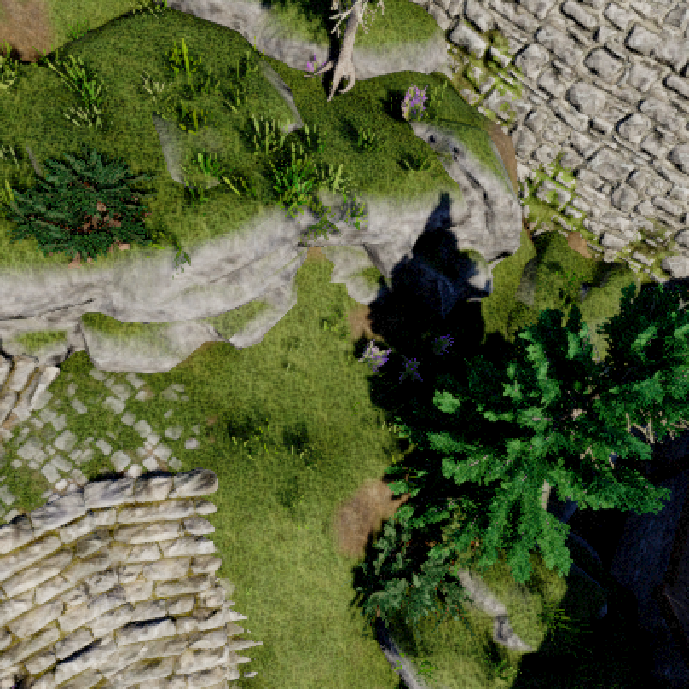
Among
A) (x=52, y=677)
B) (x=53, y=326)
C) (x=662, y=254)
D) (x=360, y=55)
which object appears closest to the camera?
(x=52, y=677)

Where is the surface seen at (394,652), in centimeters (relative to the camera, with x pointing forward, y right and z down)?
(1062, 94, 580)

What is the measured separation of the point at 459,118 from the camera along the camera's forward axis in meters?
11.6

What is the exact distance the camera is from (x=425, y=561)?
1054 cm

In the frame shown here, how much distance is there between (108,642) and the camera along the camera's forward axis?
9.35m

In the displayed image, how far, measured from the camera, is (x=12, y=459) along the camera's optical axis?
30.8 ft

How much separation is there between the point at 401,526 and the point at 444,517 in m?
1.17

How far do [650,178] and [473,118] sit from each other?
14.8 ft

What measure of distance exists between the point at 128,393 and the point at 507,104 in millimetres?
10731

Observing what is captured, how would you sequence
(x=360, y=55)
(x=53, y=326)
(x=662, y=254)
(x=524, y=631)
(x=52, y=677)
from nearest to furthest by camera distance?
1. (x=52, y=677)
2. (x=53, y=326)
3. (x=524, y=631)
4. (x=360, y=55)
5. (x=662, y=254)

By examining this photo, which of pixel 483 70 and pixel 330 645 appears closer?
pixel 330 645

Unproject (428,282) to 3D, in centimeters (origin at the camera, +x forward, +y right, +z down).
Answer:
(1153, 178, -135)

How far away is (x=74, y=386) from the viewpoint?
1025cm

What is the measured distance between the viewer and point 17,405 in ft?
32.4

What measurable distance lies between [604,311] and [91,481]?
11.9 metres

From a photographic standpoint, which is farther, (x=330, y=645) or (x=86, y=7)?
(x=86, y=7)

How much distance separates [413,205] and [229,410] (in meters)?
5.32

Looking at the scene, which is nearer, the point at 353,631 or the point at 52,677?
the point at 52,677

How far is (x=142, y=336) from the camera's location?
10255mm

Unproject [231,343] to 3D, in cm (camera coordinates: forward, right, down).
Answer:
(1075, -224, -4)

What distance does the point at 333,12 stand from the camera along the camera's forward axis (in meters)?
11.8

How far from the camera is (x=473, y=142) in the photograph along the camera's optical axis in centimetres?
1073

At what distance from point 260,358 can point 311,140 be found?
4.41 meters
